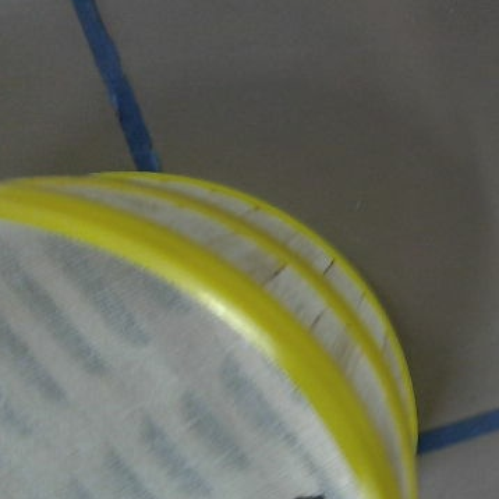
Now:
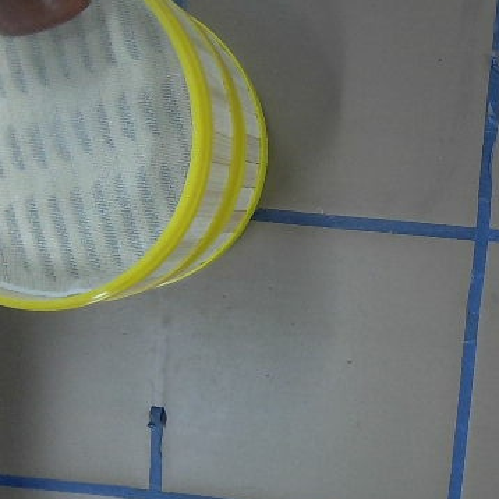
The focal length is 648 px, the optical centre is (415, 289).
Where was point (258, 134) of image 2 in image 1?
[383, 329]
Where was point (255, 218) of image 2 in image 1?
[424, 449]
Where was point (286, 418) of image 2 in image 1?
out of view
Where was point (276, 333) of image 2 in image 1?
out of view
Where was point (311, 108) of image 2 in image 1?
[441, 238]
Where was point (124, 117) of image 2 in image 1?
[171, 461]
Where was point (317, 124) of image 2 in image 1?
[461, 261]
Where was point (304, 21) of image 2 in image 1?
[369, 99]
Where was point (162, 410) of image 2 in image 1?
out of view
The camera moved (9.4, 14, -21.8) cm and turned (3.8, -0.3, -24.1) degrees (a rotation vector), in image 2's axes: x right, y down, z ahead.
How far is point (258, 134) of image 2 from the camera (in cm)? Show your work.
In image 1: (383, 329)
Lens distortion: small
Corrected for the turn = (383, 329) rotated by (-3.8, 0.3, 24.1) degrees = (364, 355)
Parallax in y = 355 - 134 = 221 px
Pixels from centre = 355 - 289 = 66 px
Depth = (focal length * move down - pixels from centre * move ahead) / parallax = (648 * 14 - 66 * (-21.8)) / 221 = (9072 - (-1438.8)) / 221 = 10510.8 / 221 = 47.6 cm
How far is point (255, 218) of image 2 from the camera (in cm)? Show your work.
In image 1: (424, 449)
Lens distortion: small
Corrected for the turn = (424, 449) rotated by (-3.8, 0.3, 24.1) degrees = (351, 484)
Parallax in y = 484 - 218 = 266 px
Pixels from centre = 484 - 289 = 195 px
Depth = (focal length * move down - pixels from centre * move ahead) / parallax = (648 * 14 - 195 * (-21.8)) / 266 = (9072 - (-4251)) / 266 = 13323 / 266 = 50.1 cm
